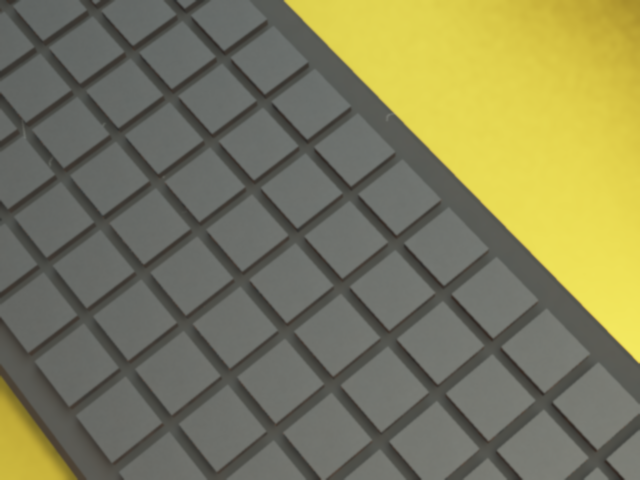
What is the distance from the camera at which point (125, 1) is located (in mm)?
354

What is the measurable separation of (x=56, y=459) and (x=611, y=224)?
166 millimetres

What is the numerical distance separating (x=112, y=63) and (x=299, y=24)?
56mm

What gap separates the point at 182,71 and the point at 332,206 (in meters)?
0.06

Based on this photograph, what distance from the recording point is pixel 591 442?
0.975ft

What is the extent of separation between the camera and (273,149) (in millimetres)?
333

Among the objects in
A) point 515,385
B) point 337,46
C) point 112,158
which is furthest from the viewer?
point 337,46

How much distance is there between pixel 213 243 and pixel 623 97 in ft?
0.42

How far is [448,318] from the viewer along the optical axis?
31.1 cm

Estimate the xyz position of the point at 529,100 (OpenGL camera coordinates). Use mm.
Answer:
(62, 41, -353)

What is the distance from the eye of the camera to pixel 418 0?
368 mm

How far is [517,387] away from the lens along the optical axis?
30.4 centimetres

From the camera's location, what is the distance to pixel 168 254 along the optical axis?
0.33m

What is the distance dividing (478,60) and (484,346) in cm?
9.5

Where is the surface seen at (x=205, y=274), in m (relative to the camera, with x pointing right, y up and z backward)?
(-0.031, -0.009, -0.320)

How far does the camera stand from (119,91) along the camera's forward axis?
0.34 meters

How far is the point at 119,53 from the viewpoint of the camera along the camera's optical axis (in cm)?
34.7

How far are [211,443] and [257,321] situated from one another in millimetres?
34

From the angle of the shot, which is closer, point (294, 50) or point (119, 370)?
point (119, 370)

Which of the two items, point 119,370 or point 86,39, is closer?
point 119,370

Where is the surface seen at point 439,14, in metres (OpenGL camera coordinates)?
(0.037, 0.069, -0.365)

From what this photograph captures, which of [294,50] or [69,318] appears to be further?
[294,50]

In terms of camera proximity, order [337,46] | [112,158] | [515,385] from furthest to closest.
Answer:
[337,46], [112,158], [515,385]
